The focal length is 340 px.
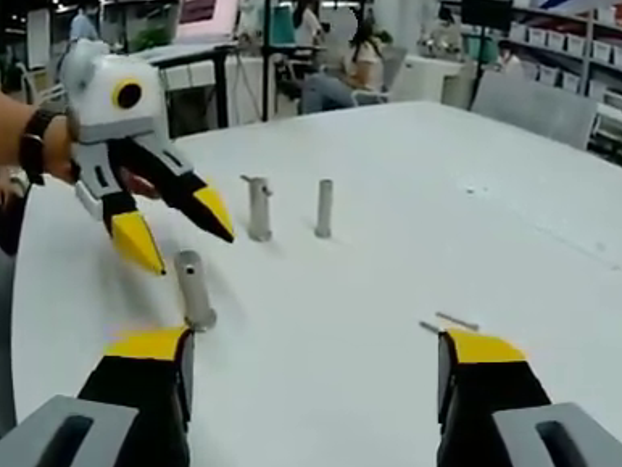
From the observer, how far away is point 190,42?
0.805 m

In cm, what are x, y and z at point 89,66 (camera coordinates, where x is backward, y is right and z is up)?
(-19.7, -17.0, 12.1)

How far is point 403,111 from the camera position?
0.905 meters

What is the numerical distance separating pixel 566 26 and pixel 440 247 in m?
5.372

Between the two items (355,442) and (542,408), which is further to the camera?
(355,442)

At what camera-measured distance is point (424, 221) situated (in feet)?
1.311

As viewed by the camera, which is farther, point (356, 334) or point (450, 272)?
point (450, 272)

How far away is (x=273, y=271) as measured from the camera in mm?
316

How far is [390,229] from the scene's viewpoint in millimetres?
383

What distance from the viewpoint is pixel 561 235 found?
37.1 cm

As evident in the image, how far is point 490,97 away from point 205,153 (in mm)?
953

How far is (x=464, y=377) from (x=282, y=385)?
15.9 cm

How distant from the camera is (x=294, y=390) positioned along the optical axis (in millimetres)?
210

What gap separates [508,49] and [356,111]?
4.984m

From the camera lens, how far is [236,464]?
16.1 cm

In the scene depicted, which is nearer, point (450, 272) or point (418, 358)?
point (418, 358)

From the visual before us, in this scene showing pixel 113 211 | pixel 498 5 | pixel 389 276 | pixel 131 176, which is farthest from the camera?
pixel 498 5

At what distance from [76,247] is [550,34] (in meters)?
5.664

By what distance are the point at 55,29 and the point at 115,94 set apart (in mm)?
6219

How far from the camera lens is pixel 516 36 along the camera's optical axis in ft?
12.707

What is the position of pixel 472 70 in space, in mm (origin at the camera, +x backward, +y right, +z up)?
(-3523, 2032, 1948)

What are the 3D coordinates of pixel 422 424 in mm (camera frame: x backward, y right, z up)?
(-186, 71, -125)

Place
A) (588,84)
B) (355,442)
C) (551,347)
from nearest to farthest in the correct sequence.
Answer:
(355,442), (551,347), (588,84)
